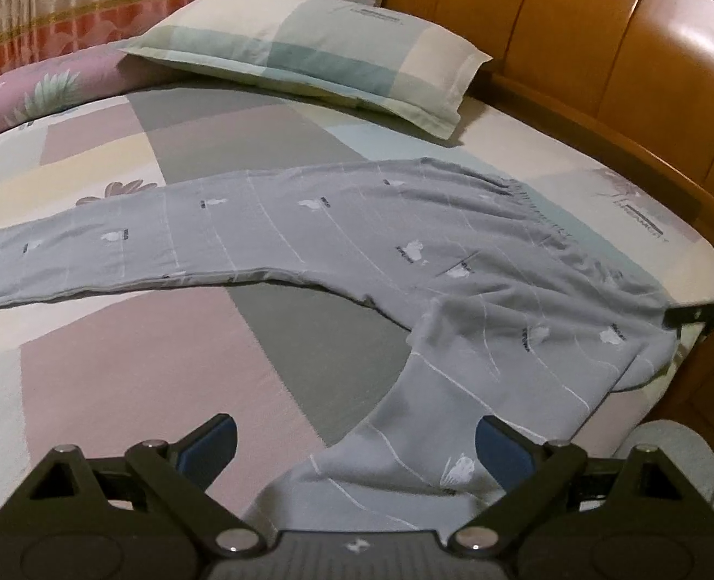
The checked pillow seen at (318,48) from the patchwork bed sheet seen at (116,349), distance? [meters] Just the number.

0.579

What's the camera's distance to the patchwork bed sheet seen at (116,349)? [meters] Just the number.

0.241

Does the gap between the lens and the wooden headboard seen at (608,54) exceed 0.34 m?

yes

